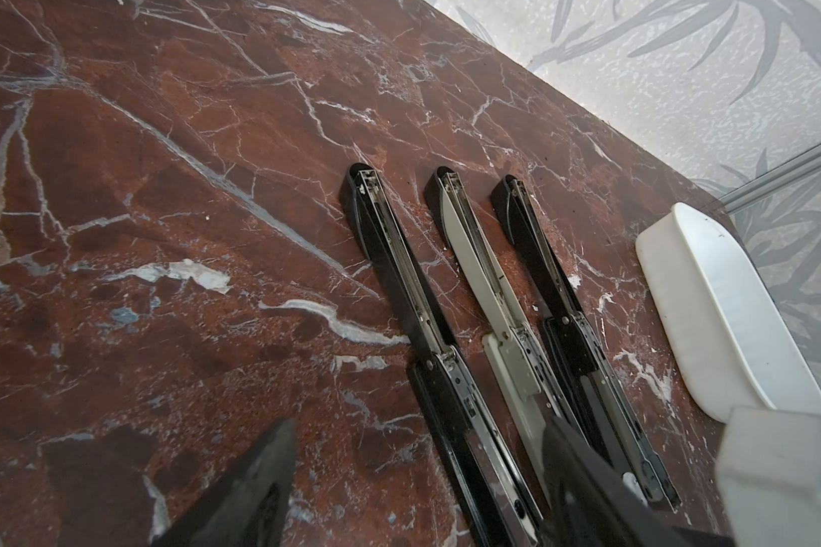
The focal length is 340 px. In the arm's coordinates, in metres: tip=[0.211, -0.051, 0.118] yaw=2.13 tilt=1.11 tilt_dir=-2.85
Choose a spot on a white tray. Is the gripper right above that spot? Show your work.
White tray: at (742, 364)
Going straight down, the gripper lands at: (311, 458)
Error right in the image ~ 0.372 m
Error up in the image ~ 0.075 m
Image right, in the arm's axes = (cos(yaw), sin(yaw)) = (cos(2.13), sin(2.13)) = (-0.531, 0.848)
Image up, in the arm's axes = (-sin(yaw), cos(yaw)) = (-0.848, -0.531)
Move = error right * image right + error up * image up = 0.372 * (-0.531, 0.848) + 0.075 * (-0.848, -0.531) = (-0.261, 0.276) m
Target = tip + move = (0.211, -0.051) + (-0.261, 0.276) = (-0.050, 0.225) m
Length of the move = sqrt((-0.261)**2 + 0.276**2) = 0.380 m
Lined up (within 0.02 m)? 0.380 >= 0.02, so no
